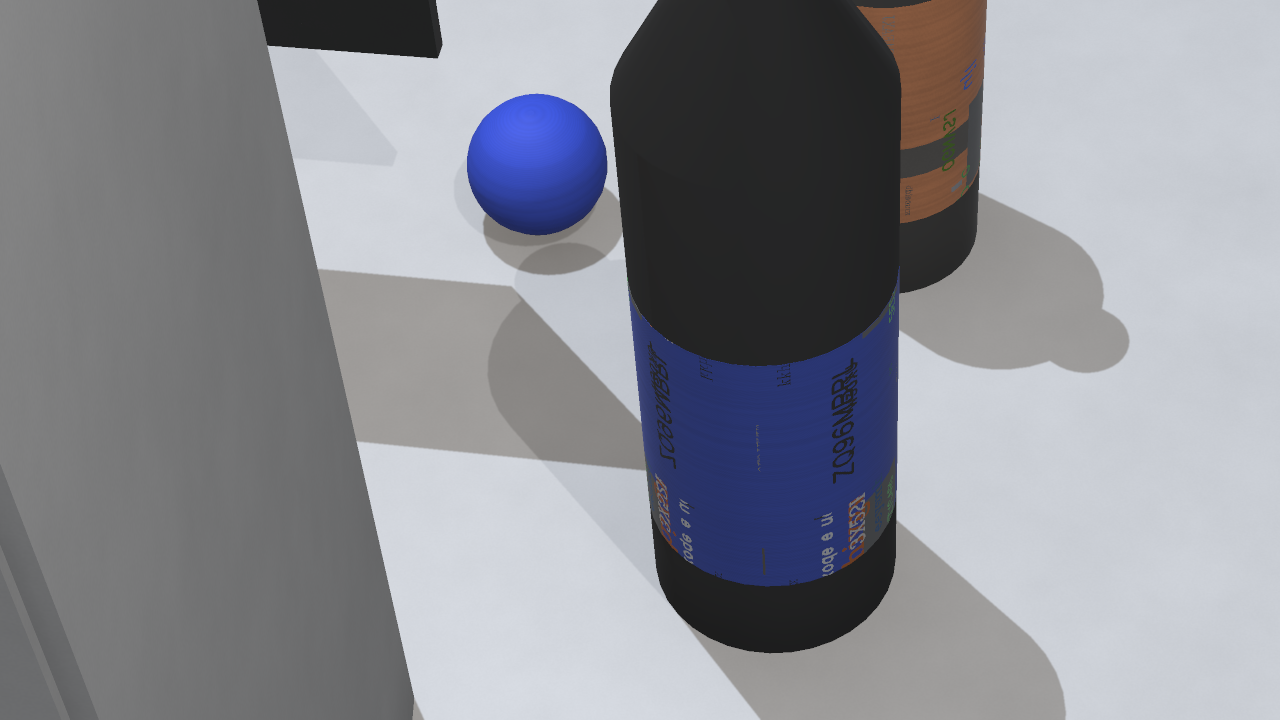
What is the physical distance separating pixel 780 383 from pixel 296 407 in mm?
171

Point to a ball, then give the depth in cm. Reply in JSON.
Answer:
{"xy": [537, 164], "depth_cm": 105.4}

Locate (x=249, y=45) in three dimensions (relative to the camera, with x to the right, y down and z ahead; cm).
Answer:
(-10.1, -8.2, 69.3)

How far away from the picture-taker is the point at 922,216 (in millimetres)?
1032

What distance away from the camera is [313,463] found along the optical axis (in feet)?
2.512

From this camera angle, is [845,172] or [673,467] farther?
[673,467]

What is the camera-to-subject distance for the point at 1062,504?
0.987 metres

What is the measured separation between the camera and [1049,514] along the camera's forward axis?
0.984 metres

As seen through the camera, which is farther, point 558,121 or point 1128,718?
point 558,121

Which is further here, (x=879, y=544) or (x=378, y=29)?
(x=378, y=29)

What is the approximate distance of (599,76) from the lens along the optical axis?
115.7 centimetres

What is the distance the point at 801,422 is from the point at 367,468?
0.742ft

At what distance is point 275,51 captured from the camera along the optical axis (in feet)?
3.877

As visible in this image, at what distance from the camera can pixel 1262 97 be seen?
3.682 ft

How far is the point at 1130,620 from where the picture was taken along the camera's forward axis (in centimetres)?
95.0

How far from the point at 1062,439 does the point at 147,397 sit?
1.672 feet

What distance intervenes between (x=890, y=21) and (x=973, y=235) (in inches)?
5.67

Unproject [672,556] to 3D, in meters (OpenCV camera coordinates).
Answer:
(0.011, 0.069, 0.939)
